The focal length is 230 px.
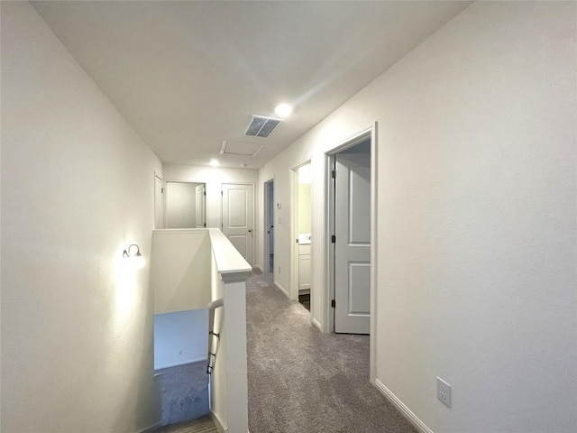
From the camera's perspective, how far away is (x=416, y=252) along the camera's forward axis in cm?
150

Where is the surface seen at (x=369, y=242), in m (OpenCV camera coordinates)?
(0.94, 0.30, 2.67)

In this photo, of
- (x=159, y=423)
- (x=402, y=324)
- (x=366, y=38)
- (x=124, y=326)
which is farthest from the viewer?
(x=159, y=423)

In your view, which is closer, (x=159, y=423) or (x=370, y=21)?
(x=370, y=21)

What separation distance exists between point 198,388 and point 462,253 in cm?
494

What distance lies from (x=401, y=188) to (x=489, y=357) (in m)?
1.03

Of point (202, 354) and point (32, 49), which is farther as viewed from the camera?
point (202, 354)

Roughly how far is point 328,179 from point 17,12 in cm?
233

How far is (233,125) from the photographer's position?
279 cm

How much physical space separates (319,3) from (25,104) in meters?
1.41

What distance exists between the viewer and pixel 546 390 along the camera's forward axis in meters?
0.93

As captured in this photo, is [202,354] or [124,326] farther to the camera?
[202,354]

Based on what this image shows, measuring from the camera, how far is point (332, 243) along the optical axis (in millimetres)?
2645

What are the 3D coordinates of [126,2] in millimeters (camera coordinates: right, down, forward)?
(-765, -1013, 1091)

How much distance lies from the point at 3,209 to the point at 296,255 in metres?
3.14

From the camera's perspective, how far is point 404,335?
5.23 ft

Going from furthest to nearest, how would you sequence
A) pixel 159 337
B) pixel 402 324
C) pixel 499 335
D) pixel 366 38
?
pixel 159 337
pixel 402 324
pixel 366 38
pixel 499 335

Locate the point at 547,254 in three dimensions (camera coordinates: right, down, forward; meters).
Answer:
(1.03, 0.15, 0.92)

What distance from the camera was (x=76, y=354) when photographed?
4.57ft

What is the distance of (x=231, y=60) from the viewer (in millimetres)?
1551

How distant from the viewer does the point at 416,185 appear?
58.8 inches

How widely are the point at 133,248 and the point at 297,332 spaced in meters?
2.12

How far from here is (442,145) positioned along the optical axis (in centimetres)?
133
